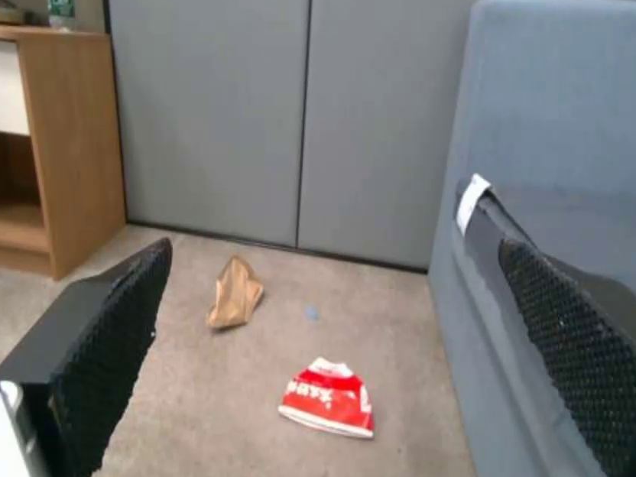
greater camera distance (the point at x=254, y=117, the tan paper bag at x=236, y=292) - The point at x=254, y=117
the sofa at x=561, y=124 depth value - 85 cm
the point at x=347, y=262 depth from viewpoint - 120 cm
